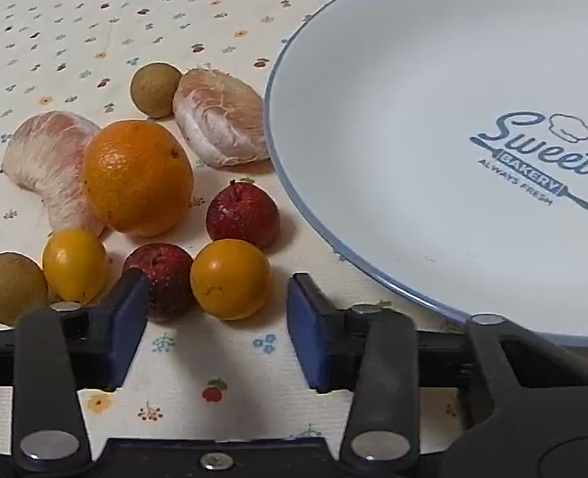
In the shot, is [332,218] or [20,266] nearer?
[332,218]

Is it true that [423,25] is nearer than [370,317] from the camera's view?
No

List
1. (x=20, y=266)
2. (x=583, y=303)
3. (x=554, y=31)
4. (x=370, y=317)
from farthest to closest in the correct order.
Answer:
(x=554, y=31)
(x=20, y=266)
(x=583, y=303)
(x=370, y=317)

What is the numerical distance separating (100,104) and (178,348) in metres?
0.16

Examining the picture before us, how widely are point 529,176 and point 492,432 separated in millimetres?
149

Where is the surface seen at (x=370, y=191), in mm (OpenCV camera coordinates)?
(26, -16, 191)

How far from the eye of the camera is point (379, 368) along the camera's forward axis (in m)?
0.08

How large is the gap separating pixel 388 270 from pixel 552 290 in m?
0.06

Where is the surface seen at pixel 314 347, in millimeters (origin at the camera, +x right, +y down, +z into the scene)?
(4, 20, 105)

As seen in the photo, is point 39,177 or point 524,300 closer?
point 524,300

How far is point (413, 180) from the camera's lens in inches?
7.88

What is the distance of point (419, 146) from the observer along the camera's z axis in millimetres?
210

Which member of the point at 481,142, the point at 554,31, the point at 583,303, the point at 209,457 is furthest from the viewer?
the point at 554,31

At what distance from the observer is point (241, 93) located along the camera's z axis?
0.780 feet

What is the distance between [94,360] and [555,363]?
7.6cm

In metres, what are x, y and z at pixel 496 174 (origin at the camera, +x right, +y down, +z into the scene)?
(0.074, -0.021, 0.195)

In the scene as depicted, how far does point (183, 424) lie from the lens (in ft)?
0.52

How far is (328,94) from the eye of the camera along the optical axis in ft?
0.69

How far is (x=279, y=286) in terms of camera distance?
0.19 m

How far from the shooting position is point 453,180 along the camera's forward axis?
19.7 centimetres

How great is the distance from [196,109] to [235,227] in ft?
0.21

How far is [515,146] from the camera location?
0.20 metres

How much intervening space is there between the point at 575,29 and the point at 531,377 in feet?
0.67
